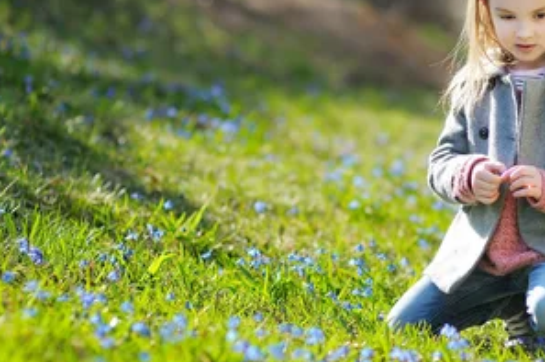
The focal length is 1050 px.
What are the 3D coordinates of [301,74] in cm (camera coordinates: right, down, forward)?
(30, -108, 1068)

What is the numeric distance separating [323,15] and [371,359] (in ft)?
35.3

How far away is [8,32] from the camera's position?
7.53 meters

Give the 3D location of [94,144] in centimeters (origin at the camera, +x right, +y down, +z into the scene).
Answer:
(-98, -20, 584)

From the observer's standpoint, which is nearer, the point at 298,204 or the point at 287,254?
the point at 287,254

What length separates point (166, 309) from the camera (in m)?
3.67

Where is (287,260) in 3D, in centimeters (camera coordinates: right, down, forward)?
(6, 34, 450)

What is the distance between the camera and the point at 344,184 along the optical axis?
6213 millimetres

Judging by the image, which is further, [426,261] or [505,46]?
[426,261]

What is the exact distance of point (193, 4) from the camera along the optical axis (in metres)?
11.6

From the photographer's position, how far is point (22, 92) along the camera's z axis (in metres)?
6.29

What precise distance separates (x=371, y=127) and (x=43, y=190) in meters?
4.51

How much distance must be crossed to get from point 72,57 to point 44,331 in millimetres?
4981

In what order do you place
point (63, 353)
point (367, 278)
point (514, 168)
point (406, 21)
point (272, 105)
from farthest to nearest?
point (406, 21) → point (272, 105) → point (367, 278) → point (514, 168) → point (63, 353)

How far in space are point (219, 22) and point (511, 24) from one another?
310 inches

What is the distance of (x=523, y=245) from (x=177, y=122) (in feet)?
12.4

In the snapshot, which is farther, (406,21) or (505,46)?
(406,21)

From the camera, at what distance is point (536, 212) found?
12.5 feet

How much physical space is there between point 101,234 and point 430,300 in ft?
4.69

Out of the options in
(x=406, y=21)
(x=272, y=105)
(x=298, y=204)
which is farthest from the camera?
(x=406, y=21)

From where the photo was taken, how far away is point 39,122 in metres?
5.82

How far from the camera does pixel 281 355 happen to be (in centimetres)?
313

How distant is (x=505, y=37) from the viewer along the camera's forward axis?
150 inches
